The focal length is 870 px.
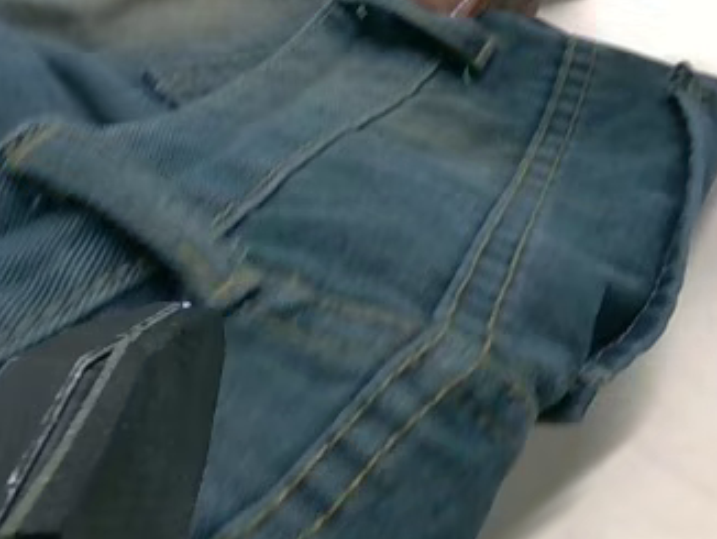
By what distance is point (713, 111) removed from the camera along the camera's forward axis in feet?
0.83

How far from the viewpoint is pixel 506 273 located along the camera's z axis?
17.8 centimetres

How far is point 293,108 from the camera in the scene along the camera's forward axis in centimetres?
22.6

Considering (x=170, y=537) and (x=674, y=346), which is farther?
(x=674, y=346)

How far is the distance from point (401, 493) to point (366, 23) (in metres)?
0.18

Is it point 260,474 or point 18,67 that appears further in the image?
point 18,67

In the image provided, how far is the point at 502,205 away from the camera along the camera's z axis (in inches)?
8.11

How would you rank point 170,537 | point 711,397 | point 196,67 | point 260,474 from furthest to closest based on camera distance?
point 196,67 → point 711,397 → point 260,474 → point 170,537

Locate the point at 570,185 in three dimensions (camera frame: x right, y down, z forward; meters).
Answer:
(0.055, -0.022, 0.223)

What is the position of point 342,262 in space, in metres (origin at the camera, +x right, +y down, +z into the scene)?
(-0.003, -0.001, 0.179)

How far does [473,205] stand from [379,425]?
0.240 ft

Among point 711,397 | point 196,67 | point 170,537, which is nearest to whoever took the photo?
point 170,537

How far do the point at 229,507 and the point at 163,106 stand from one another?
5.21 inches

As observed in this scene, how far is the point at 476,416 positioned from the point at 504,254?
4.6cm

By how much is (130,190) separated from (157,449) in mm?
98

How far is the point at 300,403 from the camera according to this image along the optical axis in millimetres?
147

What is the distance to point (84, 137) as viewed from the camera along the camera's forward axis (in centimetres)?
17.6

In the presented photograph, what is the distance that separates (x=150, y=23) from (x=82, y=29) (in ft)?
0.06

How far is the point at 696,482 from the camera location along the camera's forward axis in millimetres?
162

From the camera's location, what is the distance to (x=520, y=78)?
26.3 centimetres

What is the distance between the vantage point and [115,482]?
7.1 centimetres

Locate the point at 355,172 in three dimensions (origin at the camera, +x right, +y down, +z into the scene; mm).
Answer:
(-1, -22, 202)

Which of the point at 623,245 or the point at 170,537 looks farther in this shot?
the point at 623,245
